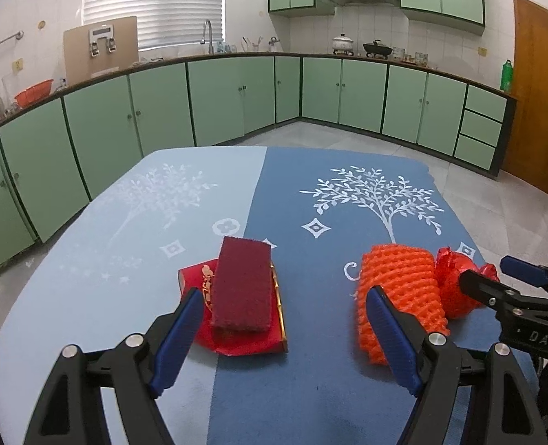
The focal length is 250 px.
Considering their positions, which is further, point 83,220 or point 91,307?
point 83,220

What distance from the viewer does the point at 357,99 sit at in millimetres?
2044

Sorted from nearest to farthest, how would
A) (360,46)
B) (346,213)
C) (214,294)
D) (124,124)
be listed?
1. (214,294)
2. (346,213)
3. (124,124)
4. (360,46)

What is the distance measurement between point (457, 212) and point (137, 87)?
2.031 metres

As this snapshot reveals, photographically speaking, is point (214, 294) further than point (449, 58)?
No

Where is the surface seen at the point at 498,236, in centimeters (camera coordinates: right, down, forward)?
(122.1, 7.9, 95.0)

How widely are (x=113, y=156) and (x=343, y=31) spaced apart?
8.584ft

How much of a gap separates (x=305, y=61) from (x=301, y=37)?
2.349 feet

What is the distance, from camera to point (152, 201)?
338 mm

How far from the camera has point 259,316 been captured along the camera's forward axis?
0.153 meters

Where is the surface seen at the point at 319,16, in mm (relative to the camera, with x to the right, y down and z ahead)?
(498, -2436, 2170)

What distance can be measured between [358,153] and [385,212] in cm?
20.2

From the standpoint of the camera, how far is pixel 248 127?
205.0 cm

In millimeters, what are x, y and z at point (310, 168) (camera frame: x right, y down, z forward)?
(61, -90, 408)

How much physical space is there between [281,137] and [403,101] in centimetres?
113.7

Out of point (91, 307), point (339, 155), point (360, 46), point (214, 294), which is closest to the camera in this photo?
point (214, 294)

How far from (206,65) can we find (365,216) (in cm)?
172.4

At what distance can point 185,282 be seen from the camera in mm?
162

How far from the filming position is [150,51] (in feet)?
4.748

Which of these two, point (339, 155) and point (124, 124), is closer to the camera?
point (339, 155)

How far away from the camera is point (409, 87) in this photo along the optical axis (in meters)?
1.662

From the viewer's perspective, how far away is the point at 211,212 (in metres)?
0.312

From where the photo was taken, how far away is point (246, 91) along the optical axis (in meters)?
1.857
